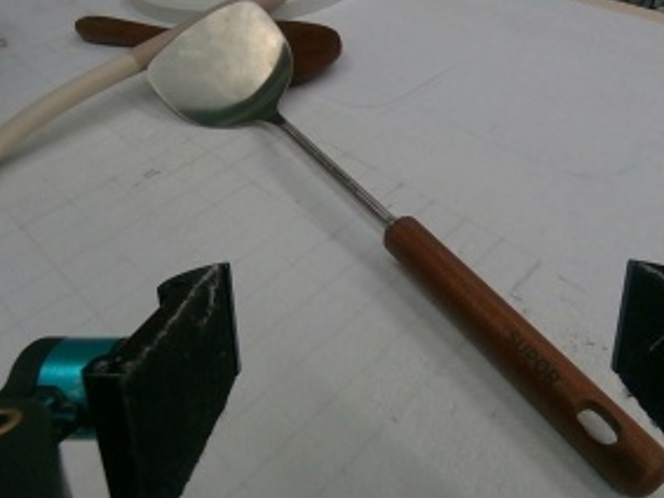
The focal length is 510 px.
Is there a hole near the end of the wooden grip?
Yes, there is an oval hole near the end of the wooden grip.
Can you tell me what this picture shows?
A metal spatula with a brown wooden handle lies on a marked white surface, with a dark wooden utensil and a pale rod-like object behind it and black gripper fingers at the edges.
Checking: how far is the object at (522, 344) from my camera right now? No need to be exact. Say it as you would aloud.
seven inches
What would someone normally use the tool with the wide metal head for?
It is normally used for stirring and flipping food while cooking, especially in a wok.
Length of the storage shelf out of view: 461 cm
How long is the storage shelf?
461 cm
